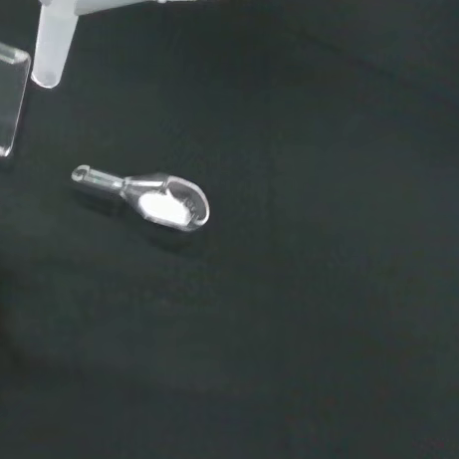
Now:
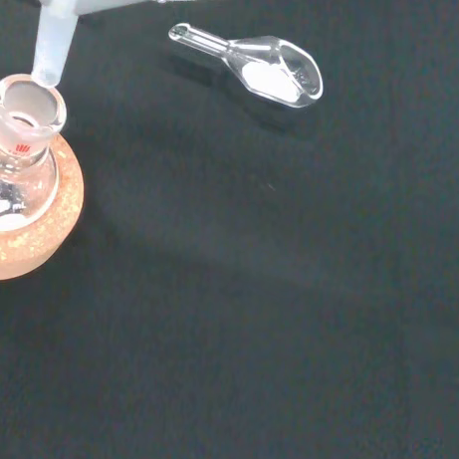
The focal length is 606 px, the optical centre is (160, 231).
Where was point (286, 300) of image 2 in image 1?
[178, 405]
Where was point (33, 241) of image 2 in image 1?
out of view
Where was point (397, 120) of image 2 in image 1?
[279, 234]
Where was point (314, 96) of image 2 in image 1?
[201, 221]
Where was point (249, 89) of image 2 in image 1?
[144, 217]
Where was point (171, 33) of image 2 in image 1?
[74, 174]
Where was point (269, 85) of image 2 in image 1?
[163, 211]
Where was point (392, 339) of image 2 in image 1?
[276, 434]
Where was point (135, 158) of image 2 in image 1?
[41, 285]
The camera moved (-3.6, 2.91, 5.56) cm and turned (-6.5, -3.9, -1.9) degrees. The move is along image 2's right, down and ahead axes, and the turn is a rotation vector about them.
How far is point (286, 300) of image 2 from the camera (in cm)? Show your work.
Same point in image 1: (178, 405)
Lens distortion: small
With the camera's turn undone = (178, 405) rotated by (6.5, 3.9, 1.9) degrees = (214, 334)
Disparity in x = 214 − 286 = -72 px
Pixels from centre = 214 − 160 = 54 px
Depth = (focal length × move right − pixels from centre × move ahead) ÷ disparity = (606 × (-3.6) − 54 × 5.56) ÷ (-72) = (-2181.6 − 300.24) ÷ (-72) = -2481.84 ÷ (-72) = 34.5 cm
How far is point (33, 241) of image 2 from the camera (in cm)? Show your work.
Same point in image 1: out of view, so can't triangulate
Depth ≈ 26.6 cm
